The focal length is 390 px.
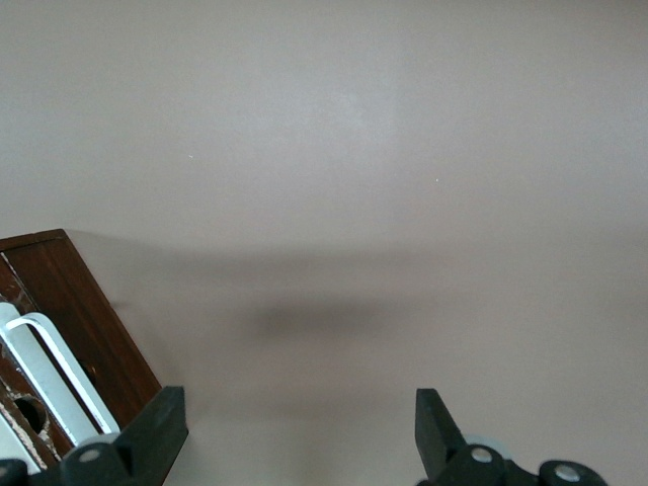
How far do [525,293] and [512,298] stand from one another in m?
0.021

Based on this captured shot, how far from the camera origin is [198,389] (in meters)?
0.605

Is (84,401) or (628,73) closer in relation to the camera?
(84,401)

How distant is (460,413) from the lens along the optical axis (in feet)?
2.043

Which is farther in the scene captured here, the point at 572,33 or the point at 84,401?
the point at 572,33

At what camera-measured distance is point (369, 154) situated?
532mm

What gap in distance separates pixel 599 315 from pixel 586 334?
0.115ft

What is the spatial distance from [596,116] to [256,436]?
0.684m

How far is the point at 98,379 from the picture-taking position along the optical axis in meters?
0.479

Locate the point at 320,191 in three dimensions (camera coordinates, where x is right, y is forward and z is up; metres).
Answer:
(-0.009, 0.541, 0.078)

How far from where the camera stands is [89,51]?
49.8 centimetres

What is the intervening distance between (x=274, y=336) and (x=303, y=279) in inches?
3.89

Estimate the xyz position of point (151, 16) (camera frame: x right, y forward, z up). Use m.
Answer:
(-0.221, 0.491, 0.292)

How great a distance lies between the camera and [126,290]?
567 millimetres

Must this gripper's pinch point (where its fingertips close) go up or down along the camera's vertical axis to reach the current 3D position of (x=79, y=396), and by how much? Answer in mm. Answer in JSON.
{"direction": "down", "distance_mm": 105}

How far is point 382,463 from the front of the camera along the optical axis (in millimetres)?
641

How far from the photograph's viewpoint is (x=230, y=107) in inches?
20.29

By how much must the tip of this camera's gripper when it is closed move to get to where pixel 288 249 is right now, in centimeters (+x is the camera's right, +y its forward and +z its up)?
(-4.3, 39.5, 5.1)

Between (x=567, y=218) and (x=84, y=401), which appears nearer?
(x=84, y=401)

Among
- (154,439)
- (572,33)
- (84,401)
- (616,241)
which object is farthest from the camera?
(616,241)

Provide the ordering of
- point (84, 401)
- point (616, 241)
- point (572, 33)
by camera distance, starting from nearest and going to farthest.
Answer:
point (84, 401), point (572, 33), point (616, 241)

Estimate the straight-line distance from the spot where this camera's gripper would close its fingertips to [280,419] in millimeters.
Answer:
509

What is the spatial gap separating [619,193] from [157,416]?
647mm

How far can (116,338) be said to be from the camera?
54.8 cm

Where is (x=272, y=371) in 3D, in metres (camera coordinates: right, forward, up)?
(-0.083, 0.600, -0.188)

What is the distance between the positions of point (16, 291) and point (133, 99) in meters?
0.270

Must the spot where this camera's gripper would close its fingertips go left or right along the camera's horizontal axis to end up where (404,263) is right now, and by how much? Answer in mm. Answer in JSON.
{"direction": "right", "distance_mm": 124}
